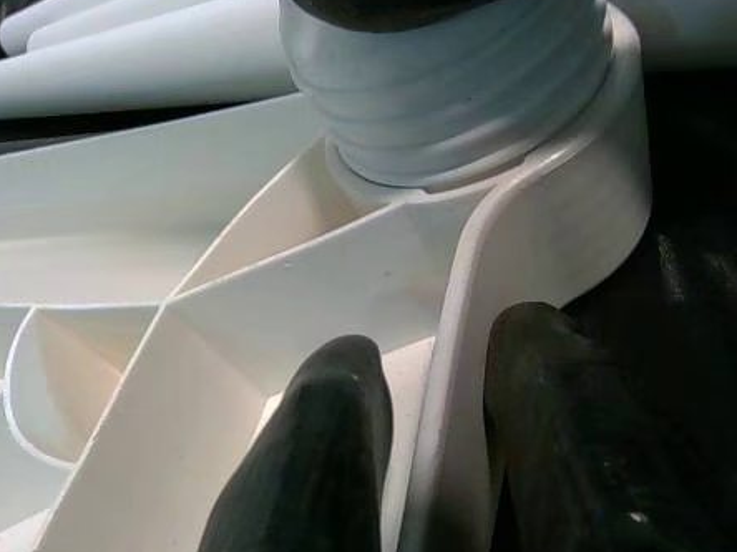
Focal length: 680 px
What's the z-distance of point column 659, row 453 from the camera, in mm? roughly 62mm
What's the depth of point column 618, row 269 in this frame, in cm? roughly 13.2cm
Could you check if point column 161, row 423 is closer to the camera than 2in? no
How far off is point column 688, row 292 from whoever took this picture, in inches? roughly 4.8in
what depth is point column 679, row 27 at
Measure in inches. roughly 5.3in
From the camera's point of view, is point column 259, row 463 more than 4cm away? yes
